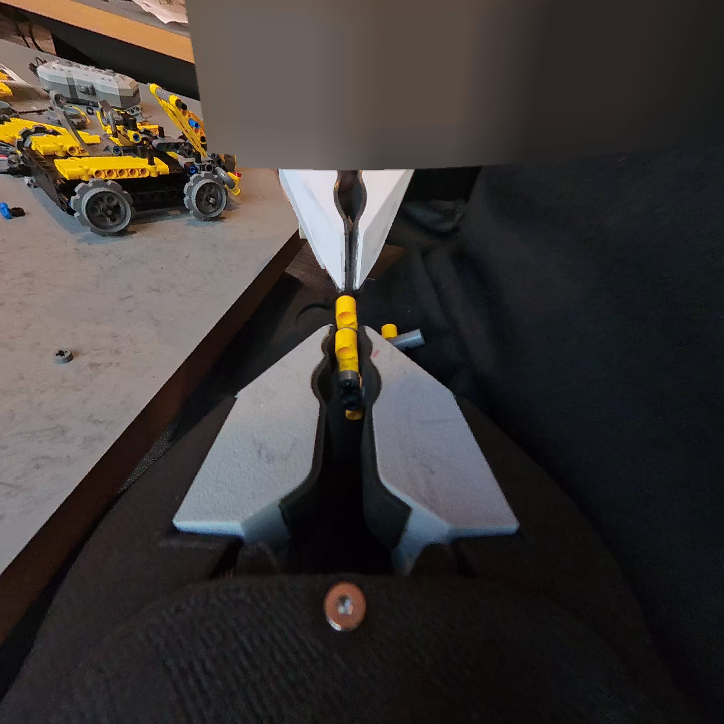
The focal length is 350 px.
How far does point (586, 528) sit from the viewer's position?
0.065 metres

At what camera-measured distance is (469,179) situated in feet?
0.897

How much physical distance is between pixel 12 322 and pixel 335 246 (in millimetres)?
187

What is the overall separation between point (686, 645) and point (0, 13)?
502.1cm

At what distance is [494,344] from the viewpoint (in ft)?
0.521

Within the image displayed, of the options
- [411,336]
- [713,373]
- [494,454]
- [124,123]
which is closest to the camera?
[494,454]

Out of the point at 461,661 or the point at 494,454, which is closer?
the point at 461,661

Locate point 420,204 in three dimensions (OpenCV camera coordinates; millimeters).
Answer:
(51, -140, 310)

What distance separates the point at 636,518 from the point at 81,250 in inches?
13.27

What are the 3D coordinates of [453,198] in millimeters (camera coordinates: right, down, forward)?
(74, -135, 289)

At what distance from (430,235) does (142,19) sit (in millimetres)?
661

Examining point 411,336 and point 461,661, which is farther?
point 411,336

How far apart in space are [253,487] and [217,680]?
3.1cm

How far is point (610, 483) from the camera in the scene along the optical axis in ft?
0.369

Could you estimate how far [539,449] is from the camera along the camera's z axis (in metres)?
0.130

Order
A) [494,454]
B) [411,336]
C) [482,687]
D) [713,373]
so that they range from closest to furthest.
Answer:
[482,687], [494,454], [713,373], [411,336]

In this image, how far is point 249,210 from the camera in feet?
1.145

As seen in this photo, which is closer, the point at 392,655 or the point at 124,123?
the point at 392,655

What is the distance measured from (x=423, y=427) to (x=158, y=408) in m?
0.155

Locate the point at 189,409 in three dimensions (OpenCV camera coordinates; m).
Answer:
(-0.113, 0.031, 0.222)

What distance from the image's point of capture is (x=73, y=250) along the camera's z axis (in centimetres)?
23.9

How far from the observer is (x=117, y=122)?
0.878 feet

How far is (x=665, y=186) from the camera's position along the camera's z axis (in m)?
0.118
